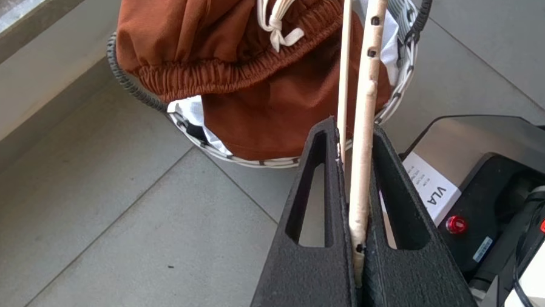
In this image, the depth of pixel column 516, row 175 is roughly twenty-three inches.
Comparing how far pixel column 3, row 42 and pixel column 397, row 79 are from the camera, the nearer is pixel column 397, row 79.
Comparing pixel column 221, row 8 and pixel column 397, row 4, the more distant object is pixel column 397, row 4.
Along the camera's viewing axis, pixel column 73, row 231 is thirty-three inches out.
